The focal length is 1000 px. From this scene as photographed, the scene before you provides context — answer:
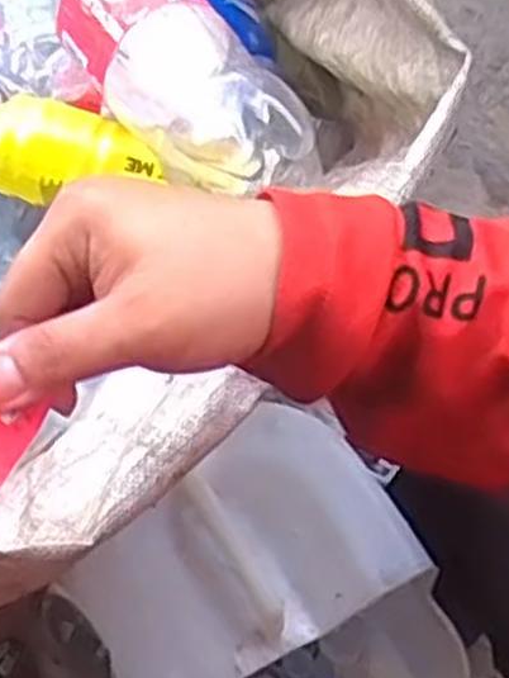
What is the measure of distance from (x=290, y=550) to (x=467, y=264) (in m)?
0.421

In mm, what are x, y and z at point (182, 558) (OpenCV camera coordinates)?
(-50, 151, 688)

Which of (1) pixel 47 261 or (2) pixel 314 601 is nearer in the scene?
(1) pixel 47 261

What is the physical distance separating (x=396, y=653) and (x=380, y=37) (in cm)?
54.6

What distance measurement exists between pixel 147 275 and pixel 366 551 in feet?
1.467

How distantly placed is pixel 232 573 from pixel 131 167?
0.301m

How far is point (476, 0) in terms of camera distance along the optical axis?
63.37 inches

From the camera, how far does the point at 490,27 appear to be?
5.229 feet

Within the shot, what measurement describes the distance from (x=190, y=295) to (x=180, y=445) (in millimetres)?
166

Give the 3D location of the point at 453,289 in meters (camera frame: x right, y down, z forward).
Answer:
(0.061, -0.015, 0.310)

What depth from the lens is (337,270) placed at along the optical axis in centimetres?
29.4

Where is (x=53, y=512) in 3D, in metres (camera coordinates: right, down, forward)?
(-0.099, 0.085, 0.487)

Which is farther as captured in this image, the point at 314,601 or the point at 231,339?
the point at 314,601

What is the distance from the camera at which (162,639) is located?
644 millimetres

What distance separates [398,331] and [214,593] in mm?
421

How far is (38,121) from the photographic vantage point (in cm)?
75.0

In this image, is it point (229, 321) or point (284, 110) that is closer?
point (229, 321)

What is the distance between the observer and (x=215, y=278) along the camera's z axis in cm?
28.5

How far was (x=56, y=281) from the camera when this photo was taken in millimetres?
298

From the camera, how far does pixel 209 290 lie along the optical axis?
284 millimetres

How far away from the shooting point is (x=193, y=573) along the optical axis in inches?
27.00
